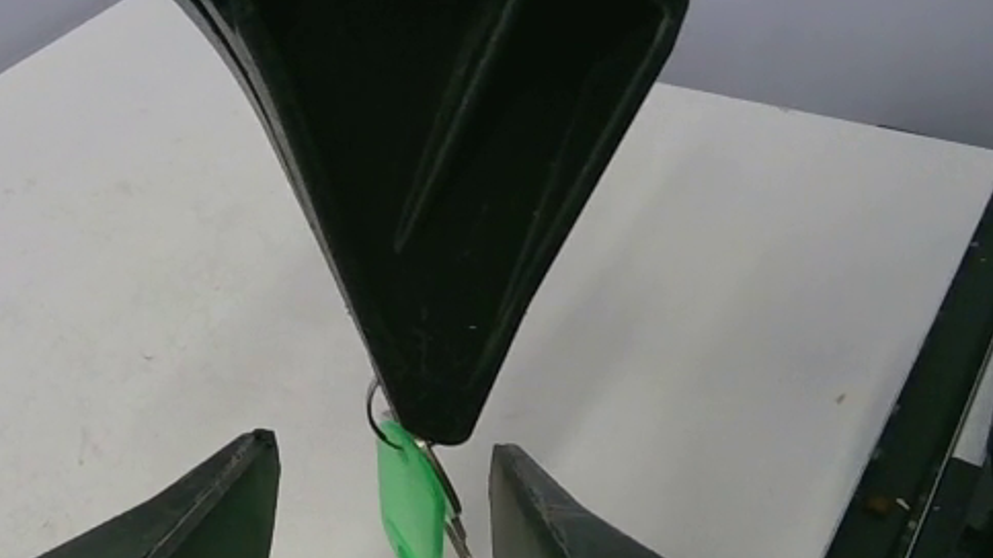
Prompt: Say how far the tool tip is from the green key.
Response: From the fingertips, the distance to the green key comes to 1.1 centimetres.

